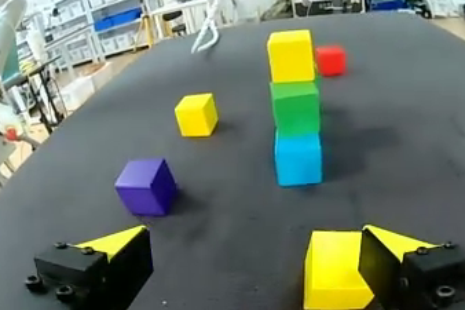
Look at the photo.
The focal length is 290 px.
Input: If you listed the objects in the order a Hebrew reader scans a line, which comes last, the green cube at pixel (295,98) or the purple cube at pixel (145,183)?
Output: The purple cube.
Input: If I'm facing the camera, should I look to my left or right of the purple cube at pixel (145,183) to find the green cube at pixel (295,98)?
Output: Left.
Input: Does the yellow cube at pixel (194,112) fall short of being as far from the camera as the purple cube at pixel (145,183)?
Output: No.
Input: A list sorted from nearest to farthest from the camera puts the yellow cube at pixel (194,112) before the purple cube at pixel (145,183). Is that order correct or wrong?
Output: Wrong.
Input: Would the red cube at pixel (329,55) lead if the red cube at pixel (329,55) and the green cube at pixel (295,98) got reeled in toward the camera together?
Output: No.
Input: Rotate this image 180 degrees: would the green cube at pixel (295,98) then appear lower than the purple cube at pixel (145,183)?
Output: Yes.
